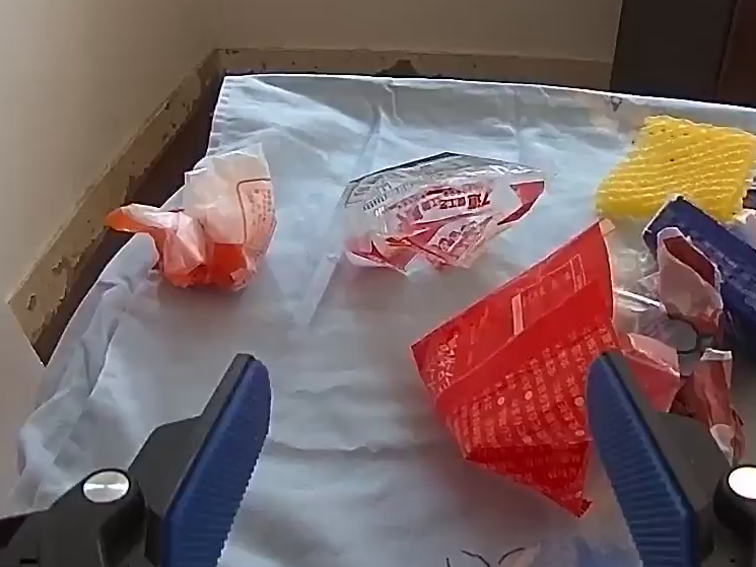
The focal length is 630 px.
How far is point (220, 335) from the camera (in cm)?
24.6
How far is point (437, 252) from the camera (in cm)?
27.3
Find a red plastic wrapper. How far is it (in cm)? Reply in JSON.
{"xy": [438, 210], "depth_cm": 27.2}
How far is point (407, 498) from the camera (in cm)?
19.3
